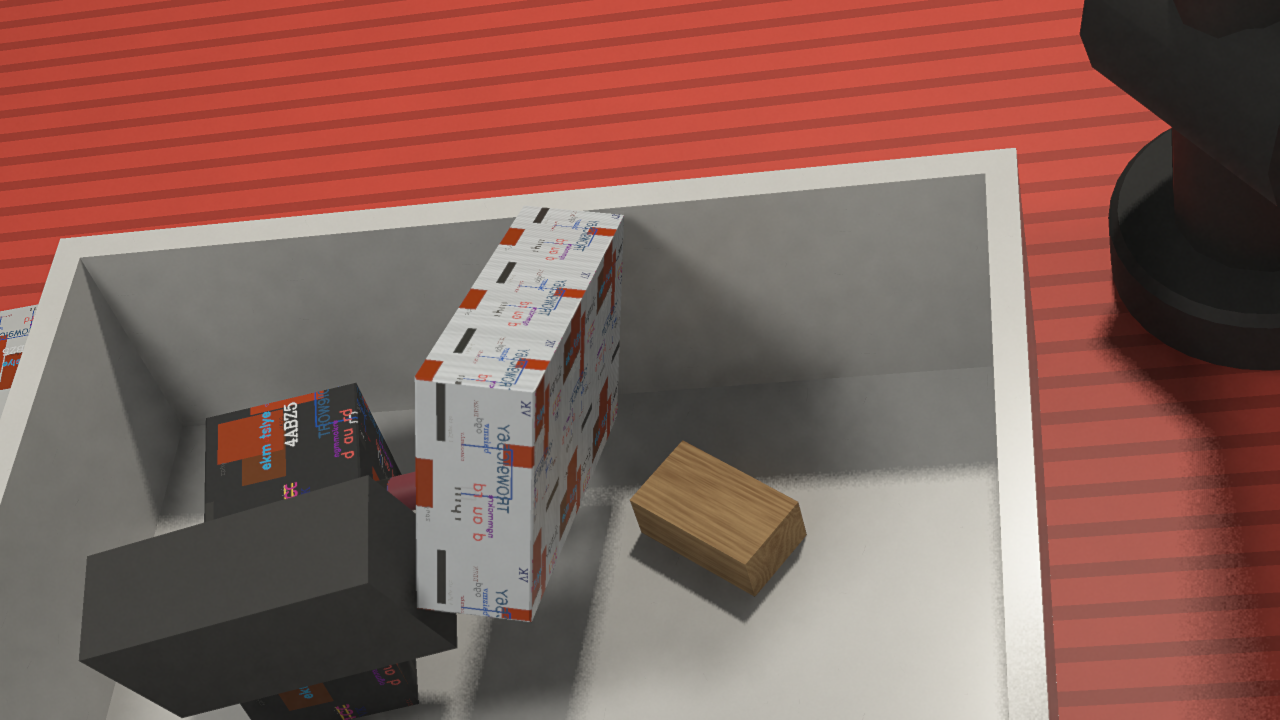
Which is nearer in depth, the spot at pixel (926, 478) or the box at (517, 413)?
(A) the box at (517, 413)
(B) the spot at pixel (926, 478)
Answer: A
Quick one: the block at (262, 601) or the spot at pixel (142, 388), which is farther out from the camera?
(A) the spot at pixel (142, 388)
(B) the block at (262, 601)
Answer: A
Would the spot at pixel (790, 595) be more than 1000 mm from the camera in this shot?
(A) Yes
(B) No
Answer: B
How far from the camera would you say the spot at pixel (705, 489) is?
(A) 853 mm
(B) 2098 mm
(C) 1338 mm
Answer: A
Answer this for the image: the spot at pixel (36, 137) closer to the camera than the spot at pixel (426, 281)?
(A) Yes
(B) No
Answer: B
